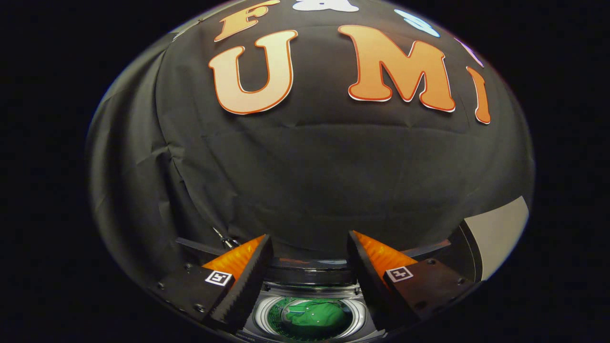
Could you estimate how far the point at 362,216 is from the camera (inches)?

20.3 inches.

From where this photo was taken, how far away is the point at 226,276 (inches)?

2.4 inches.

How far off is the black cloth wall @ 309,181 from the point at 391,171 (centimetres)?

25.4 centimetres.

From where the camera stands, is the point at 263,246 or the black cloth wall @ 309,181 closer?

The point at 263,246.

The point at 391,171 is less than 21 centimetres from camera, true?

No.

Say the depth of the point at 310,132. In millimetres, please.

388 millimetres.

